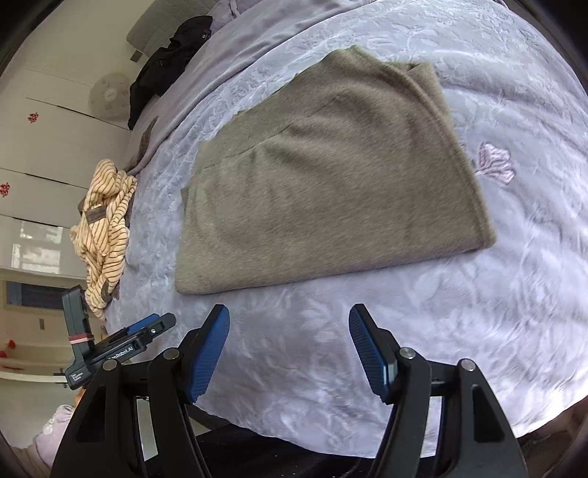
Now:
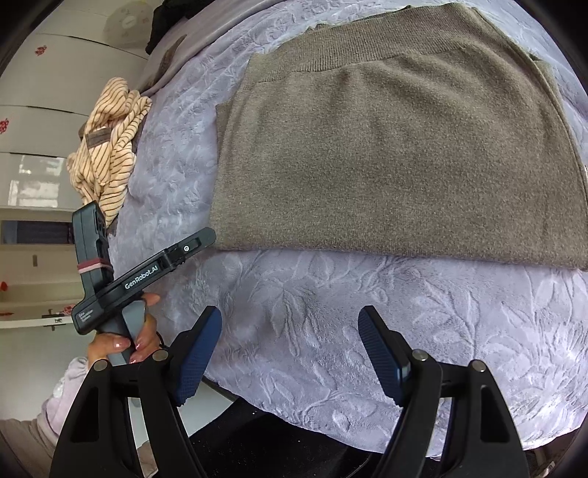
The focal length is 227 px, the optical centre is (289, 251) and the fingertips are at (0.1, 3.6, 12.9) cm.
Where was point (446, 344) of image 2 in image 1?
[326, 341]
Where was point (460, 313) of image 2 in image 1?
[336, 316]
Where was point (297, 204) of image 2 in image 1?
[230, 257]
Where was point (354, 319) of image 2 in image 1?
[268, 332]
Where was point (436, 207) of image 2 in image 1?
[309, 241]
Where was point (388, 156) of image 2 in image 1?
[277, 212]
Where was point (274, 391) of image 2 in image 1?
[241, 405]
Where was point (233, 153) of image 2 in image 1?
[192, 224]
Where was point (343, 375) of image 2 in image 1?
[271, 377]
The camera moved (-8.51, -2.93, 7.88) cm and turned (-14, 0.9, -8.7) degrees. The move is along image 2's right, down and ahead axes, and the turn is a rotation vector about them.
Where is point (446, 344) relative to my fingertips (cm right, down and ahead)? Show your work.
Same point in image 1: (326, 341)
Lens distortion: too large to triangulate
Estimated depth: about 12.3 cm
Right of the camera: about 11.2 cm
Down from the camera: about 6.6 cm
From the fingertips = (right, down, depth) - fingertips = (11.2, 6.6, 12.3) - (0.1, 3.6, 12.9) = (11.1, 3.0, -0.6) cm
Would closing now pinch that exact spot? no
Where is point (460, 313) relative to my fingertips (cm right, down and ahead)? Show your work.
Same point in image 1: (336, 316)
Lens distortion: too large to triangulate
Estimated depth: about 12.2 cm
Right of the camera: about 12.1 cm
Down from the camera: about 4.3 cm
From the fingertips = (right, down, depth) - fingertips = (12.1, 4.3, 12.2) - (0.1, 3.6, 12.9) = (12.0, 0.7, -0.7) cm
Would closing now pinch that exact spot? no
